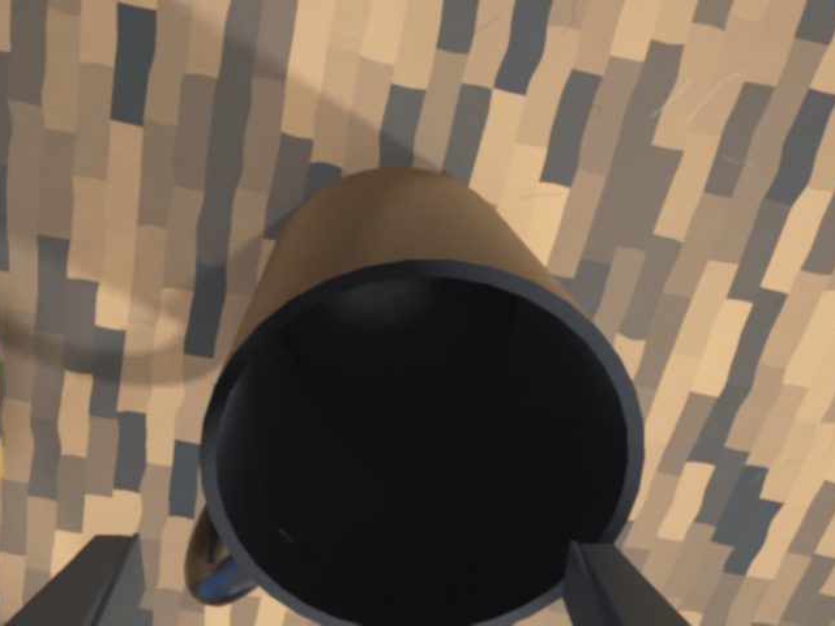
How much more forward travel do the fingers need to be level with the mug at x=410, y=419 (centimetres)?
9 centimetres
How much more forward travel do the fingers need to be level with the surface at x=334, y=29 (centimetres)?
10 centimetres
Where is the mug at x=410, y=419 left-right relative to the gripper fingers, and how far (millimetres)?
Right by 17 millimetres
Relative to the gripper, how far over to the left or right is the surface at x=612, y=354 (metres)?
Right by 0.04 metres
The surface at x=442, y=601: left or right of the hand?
Right
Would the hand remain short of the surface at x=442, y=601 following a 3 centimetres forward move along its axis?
No
